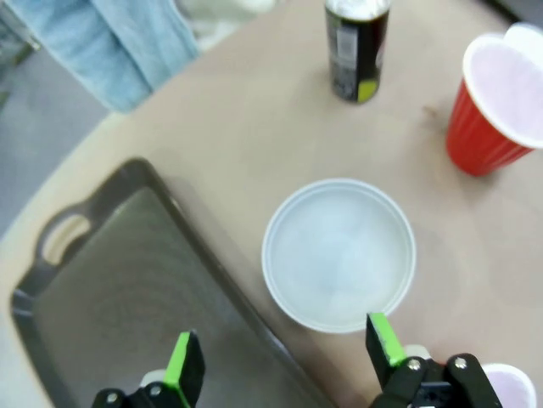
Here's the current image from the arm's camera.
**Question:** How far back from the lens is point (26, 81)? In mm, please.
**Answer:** roughly 1603 mm

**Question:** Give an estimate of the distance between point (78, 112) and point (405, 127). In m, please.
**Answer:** roughly 1.653 m

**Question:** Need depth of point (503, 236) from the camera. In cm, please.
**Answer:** roughly 23.5 cm

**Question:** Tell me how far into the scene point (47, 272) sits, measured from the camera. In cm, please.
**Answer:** roughly 29.6 cm

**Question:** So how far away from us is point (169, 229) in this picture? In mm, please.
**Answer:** roughly 290 mm

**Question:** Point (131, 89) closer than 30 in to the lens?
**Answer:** yes

